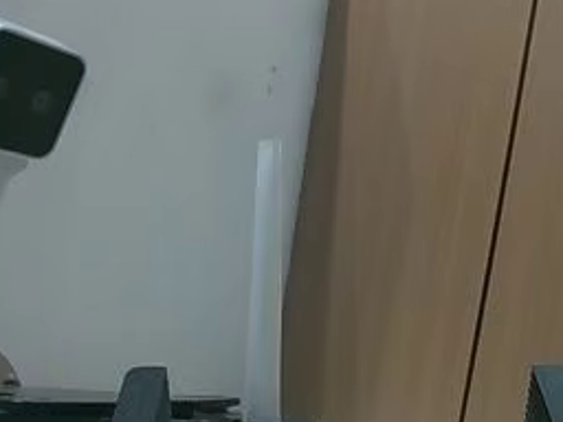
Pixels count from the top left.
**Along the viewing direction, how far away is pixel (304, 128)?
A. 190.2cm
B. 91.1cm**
B

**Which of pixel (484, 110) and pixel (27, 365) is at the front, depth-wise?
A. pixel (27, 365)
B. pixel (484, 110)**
B

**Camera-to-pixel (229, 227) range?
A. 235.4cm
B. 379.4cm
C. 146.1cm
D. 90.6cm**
D

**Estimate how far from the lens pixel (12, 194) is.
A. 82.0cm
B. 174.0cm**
A

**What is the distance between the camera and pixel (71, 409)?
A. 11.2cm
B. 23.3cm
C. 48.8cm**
B

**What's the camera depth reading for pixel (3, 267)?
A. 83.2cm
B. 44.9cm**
A

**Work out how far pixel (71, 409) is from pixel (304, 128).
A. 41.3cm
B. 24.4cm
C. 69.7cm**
C

